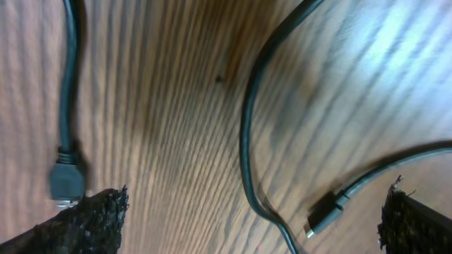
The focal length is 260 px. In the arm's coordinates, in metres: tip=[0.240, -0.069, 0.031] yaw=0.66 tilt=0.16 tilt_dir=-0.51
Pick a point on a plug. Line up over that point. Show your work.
Plug: at (67, 172)
Where the gripper would land: (252, 134)
Gap right in the picture ≈ -0.096 m
Gap up in the picture ≈ -0.021 m
Picture right, in the arm's axes = (cos(yaw), sin(yaw)) = (cos(0.66), sin(0.66)) = (0.790, 0.613)
Picture up, in the arm's axes = (-sin(yaw), cos(yaw)) = (-0.613, 0.790)
Move = gap right × picture right + gap up × picture up = -0.096 × (0.790, 0.613) + (-0.021) × (-0.613, 0.790) = (-0.063, -0.075) m
Target = tip + move = (0.240, -0.069) + (-0.063, -0.075) = (0.177, -0.144) m
Distance to move = √((-0.063)² + (-0.075)²) = 0.098 m
Lined up before moving (within 0.02 m)? 0.098 ≥ 0.02, so no
